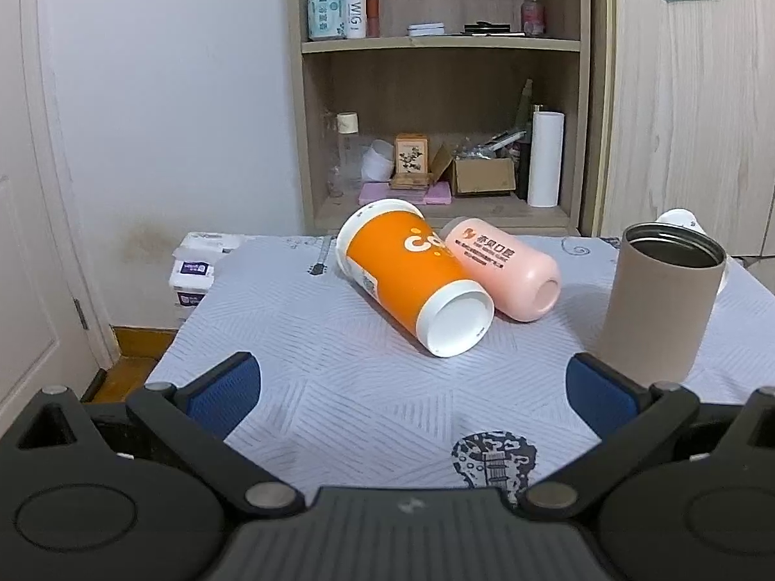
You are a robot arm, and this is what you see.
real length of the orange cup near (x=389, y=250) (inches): 5.8
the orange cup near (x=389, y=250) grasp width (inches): 2.6
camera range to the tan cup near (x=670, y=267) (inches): 9.9
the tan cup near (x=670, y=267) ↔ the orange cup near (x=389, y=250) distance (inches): 8.1
